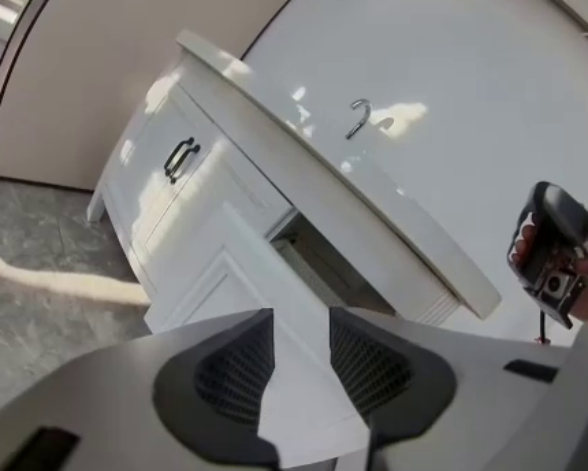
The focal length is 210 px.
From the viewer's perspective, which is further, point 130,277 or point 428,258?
point 130,277

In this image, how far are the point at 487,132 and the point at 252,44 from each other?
129.4 centimetres

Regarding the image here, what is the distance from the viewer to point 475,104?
58.9 centimetres

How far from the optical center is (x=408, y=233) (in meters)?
0.286

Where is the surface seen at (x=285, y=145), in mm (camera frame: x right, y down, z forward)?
(-18, -173, 375)

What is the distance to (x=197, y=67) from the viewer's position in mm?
434

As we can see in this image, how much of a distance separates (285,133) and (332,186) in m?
0.144

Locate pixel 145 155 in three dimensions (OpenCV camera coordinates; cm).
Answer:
(-45.3, -23.1, 52.0)

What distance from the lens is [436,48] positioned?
601 mm

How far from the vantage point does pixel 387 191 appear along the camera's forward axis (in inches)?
11.45

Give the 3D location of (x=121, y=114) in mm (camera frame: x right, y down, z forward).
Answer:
(-783, -514, 669)

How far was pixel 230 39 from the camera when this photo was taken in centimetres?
77.2

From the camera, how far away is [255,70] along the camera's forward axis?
0.904 metres

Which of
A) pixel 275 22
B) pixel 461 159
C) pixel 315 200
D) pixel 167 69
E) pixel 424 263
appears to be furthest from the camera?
pixel 275 22

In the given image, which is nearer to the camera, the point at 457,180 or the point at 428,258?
the point at 428,258

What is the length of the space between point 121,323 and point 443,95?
1503 millimetres

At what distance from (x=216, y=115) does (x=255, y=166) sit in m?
0.177

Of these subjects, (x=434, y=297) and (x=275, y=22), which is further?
(x=275, y=22)

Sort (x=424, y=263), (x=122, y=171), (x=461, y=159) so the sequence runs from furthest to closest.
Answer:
(x=461, y=159)
(x=122, y=171)
(x=424, y=263)

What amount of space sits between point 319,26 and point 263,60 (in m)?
0.363

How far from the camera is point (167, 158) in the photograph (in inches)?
19.22

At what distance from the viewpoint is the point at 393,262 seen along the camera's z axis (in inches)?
12.88

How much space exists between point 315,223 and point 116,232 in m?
0.676
